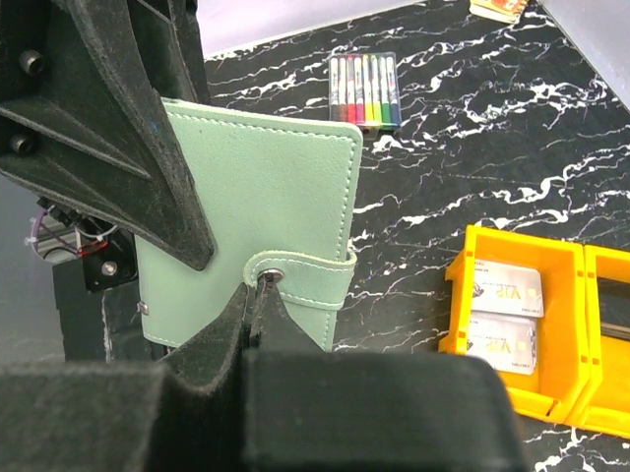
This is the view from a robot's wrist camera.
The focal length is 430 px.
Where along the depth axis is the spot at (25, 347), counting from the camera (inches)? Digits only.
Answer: 19.6
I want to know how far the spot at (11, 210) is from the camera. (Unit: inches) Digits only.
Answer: 22.7
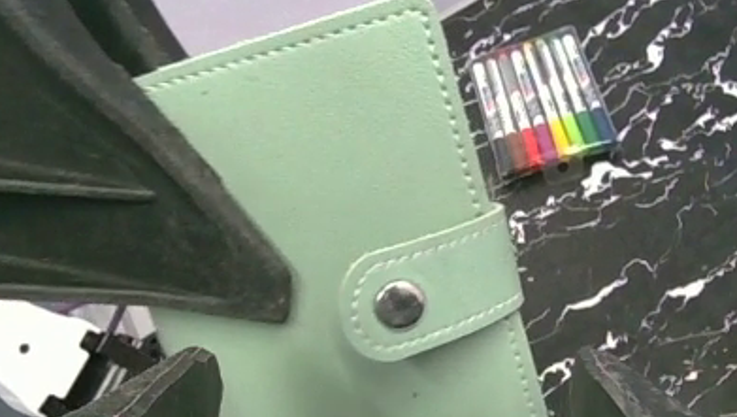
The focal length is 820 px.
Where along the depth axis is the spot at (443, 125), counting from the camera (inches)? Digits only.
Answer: 6.3
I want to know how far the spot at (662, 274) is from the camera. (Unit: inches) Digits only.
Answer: 23.7
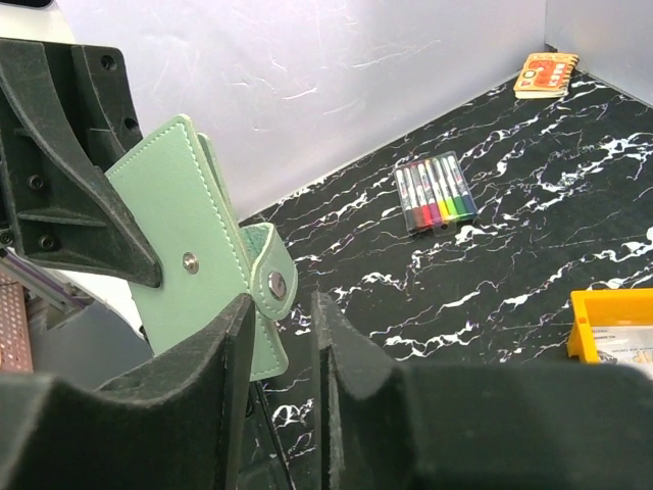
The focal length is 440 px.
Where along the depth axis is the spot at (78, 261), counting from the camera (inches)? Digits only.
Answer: 8.1
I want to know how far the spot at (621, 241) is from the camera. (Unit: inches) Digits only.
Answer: 22.5
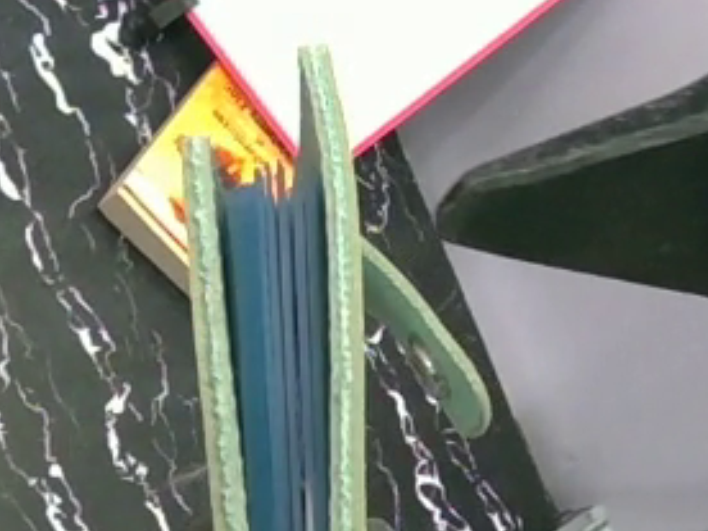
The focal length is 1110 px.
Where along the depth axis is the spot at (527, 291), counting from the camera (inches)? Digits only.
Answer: 33.6
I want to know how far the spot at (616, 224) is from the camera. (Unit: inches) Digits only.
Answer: 7.6
